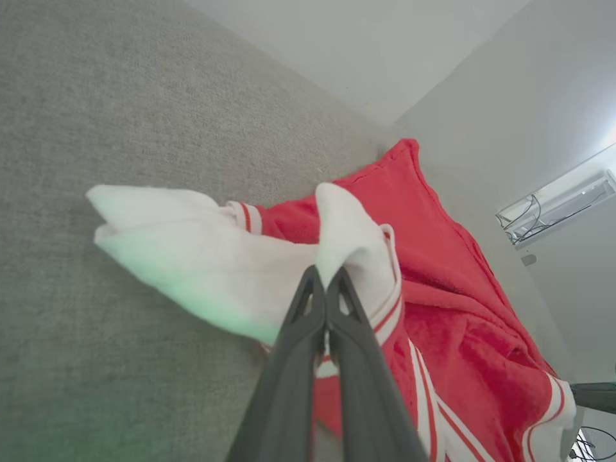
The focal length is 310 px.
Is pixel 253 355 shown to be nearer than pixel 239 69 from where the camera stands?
Yes

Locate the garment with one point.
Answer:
[446,333]

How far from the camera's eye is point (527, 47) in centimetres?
64.8

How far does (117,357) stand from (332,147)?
0.738ft

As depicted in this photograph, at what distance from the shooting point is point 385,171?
314 mm

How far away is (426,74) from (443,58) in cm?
4.3

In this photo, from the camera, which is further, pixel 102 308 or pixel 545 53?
pixel 545 53

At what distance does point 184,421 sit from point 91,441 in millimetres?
28

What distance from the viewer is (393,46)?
0.569 metres

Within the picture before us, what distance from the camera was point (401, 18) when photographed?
53.2 cm

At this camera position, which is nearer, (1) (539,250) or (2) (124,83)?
(2) (124,83)

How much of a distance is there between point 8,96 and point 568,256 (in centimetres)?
144.6

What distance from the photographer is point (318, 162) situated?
248 millimetres

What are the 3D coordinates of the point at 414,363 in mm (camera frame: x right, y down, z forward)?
(60, 74, 168)

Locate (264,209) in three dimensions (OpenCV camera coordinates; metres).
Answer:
(-0.024, -0.012, 0.176)

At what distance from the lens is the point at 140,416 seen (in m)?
0.103

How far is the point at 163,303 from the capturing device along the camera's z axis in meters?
0.124

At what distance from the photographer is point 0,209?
107mm
